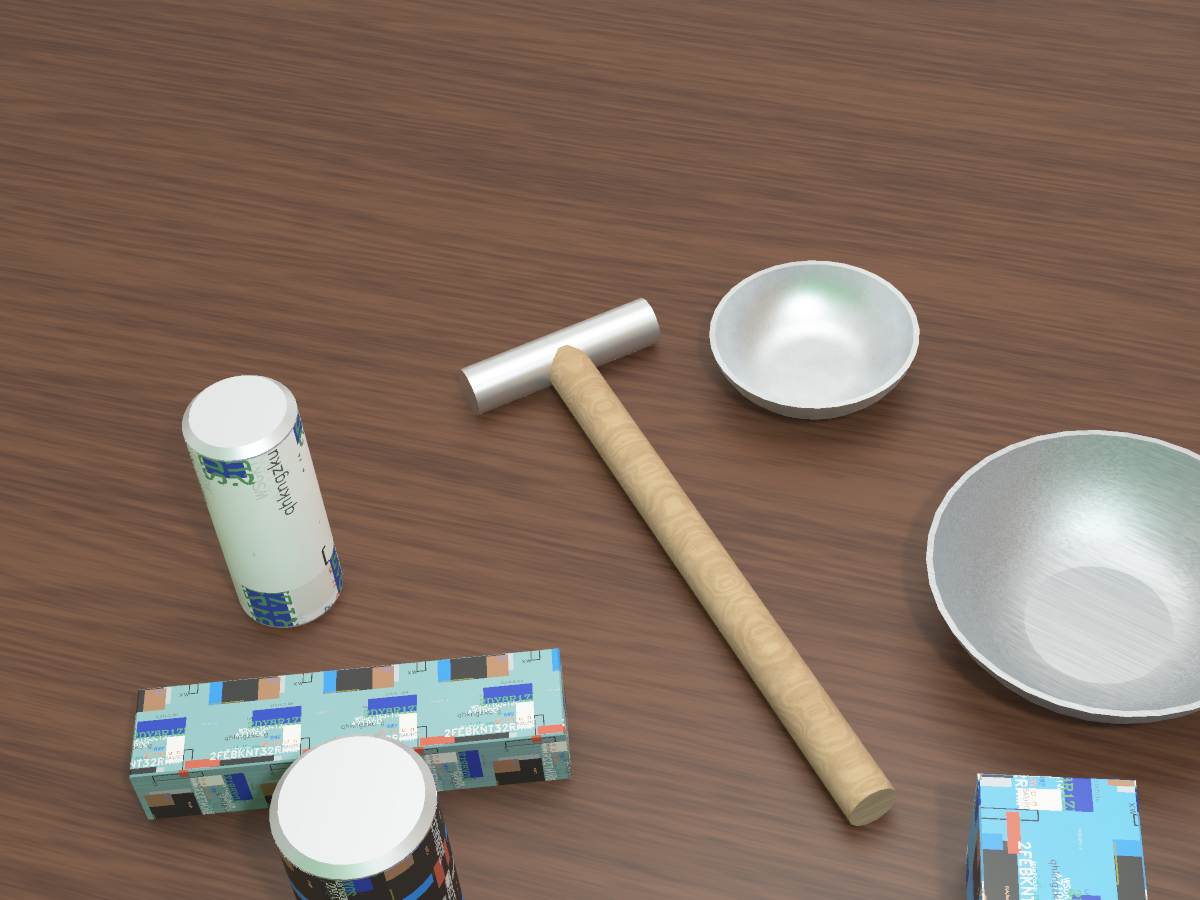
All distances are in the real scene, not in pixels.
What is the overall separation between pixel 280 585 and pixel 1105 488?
408mm

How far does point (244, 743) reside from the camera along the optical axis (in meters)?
0.88

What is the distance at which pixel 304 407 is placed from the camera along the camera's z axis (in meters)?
1.07

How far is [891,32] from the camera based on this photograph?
4.141 ft

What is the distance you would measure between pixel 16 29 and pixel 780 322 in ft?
1.96

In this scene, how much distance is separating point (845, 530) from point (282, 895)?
33.2cm

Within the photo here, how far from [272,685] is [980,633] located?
0.33 metres

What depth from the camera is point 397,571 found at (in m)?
0.99

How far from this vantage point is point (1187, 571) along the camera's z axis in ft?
3.10

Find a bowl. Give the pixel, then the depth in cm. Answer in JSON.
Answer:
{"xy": [1078, 573], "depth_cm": 95.7}

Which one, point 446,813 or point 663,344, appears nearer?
point 446,813

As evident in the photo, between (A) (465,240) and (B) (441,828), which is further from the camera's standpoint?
(A) (465,240)

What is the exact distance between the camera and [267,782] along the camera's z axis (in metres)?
0.89

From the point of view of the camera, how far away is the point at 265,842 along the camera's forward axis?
2.926ft

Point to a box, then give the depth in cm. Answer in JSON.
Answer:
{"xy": [293, 714], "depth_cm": 89.2}

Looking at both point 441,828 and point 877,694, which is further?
point 877,694

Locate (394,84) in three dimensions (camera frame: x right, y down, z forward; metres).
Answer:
(-0.133, -0.237, 1.262)

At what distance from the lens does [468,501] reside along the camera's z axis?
3.348ft

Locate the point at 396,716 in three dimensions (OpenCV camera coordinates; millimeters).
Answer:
(-93, 121, 887)
